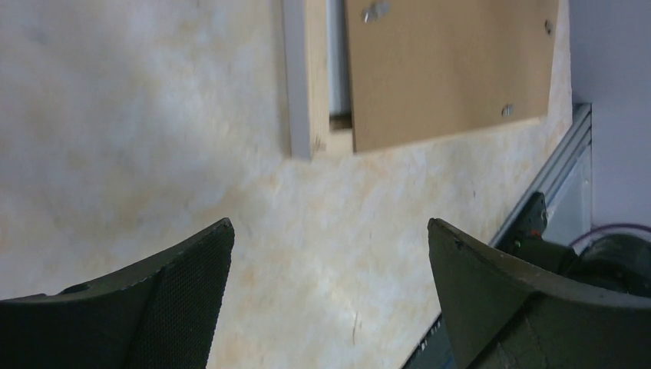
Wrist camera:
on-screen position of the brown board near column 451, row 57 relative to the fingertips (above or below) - above
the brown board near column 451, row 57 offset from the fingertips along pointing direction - 0.159 m
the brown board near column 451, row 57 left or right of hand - right
